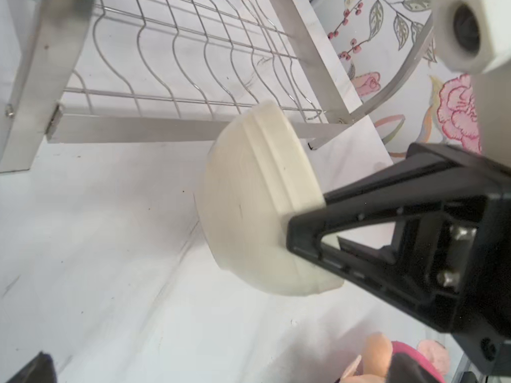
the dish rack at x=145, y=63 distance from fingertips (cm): 30
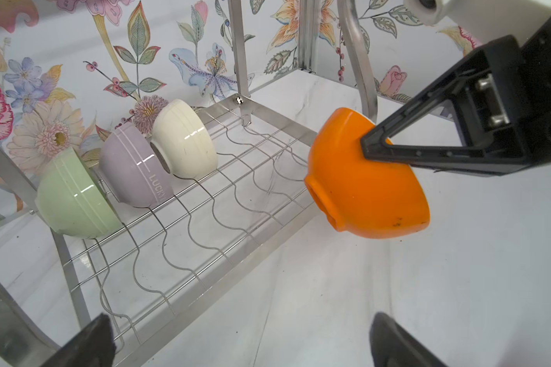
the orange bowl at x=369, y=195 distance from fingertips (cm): 14
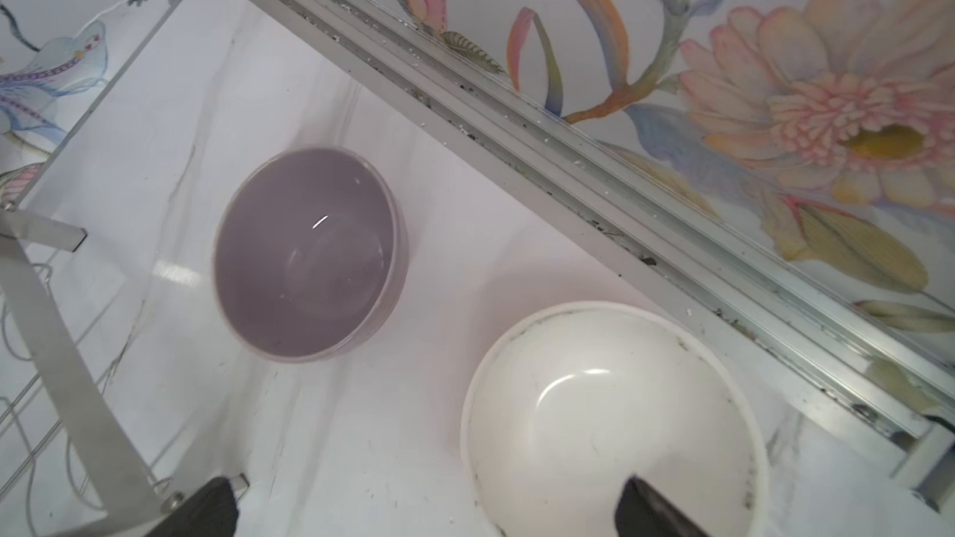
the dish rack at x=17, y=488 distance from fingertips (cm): 40
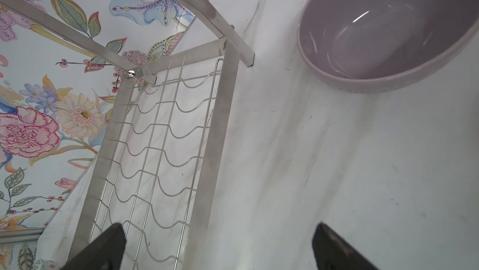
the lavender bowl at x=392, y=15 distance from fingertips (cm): 24
